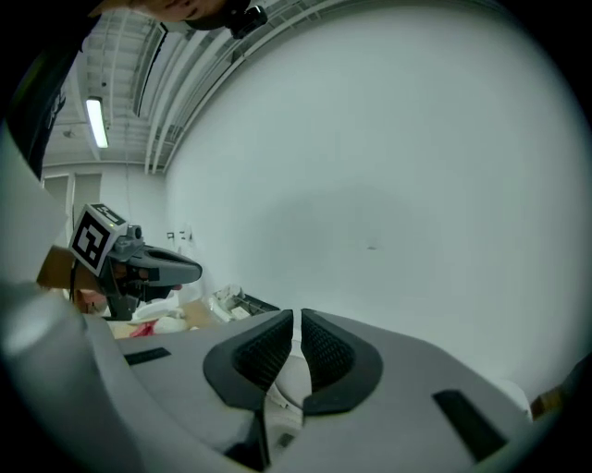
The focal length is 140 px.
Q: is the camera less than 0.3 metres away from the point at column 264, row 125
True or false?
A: false
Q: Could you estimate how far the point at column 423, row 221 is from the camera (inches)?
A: 12.5 inches
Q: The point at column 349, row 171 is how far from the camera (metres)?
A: 0.426 metres
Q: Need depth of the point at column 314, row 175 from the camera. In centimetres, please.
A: 49.7 centimetres
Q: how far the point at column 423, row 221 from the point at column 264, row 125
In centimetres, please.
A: 82.3 centimetres
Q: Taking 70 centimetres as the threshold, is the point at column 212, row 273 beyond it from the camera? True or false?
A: true
